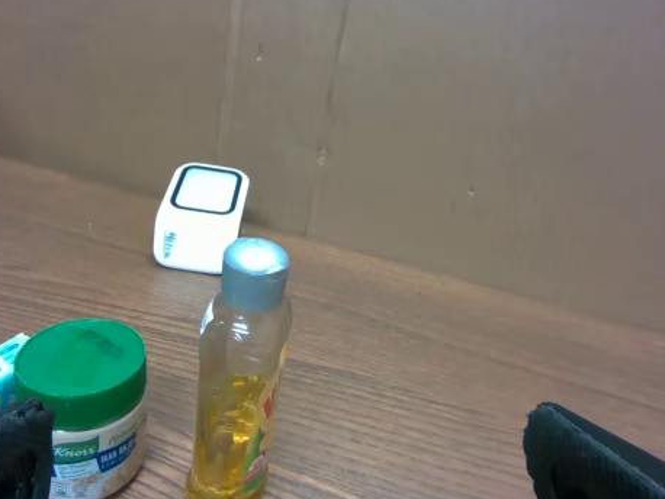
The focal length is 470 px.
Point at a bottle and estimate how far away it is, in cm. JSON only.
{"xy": [249, 316], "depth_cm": 21.7}
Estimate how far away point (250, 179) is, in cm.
65.8
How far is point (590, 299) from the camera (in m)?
0.58
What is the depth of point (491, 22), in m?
0.51
